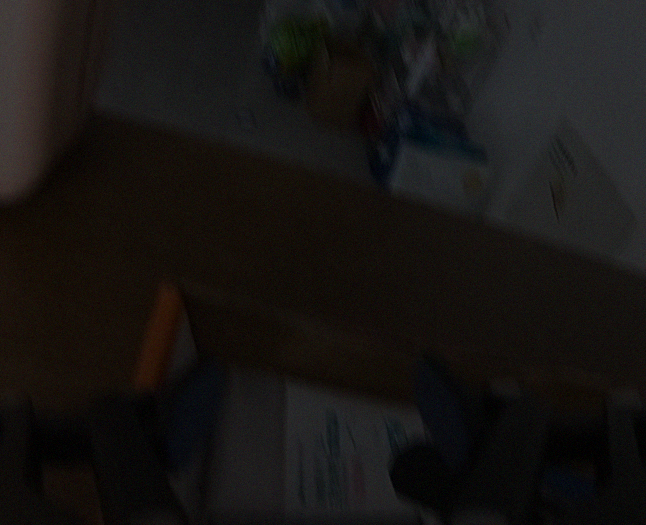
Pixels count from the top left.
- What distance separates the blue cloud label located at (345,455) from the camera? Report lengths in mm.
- 180 millimeters
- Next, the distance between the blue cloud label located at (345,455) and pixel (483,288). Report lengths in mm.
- 207 millimeters
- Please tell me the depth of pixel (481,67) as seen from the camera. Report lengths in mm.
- 1765 millimeters
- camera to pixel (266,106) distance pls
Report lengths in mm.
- 2060 millimeters
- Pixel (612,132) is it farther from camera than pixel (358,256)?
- yes
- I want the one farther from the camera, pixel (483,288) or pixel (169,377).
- pixel (483,288)
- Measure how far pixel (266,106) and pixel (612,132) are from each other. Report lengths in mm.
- 1322 millimeters
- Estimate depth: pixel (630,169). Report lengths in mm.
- 1044 millimeters
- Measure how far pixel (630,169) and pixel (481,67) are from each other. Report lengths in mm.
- 869 millimeters
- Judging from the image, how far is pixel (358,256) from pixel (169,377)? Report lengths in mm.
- 193 millimeters
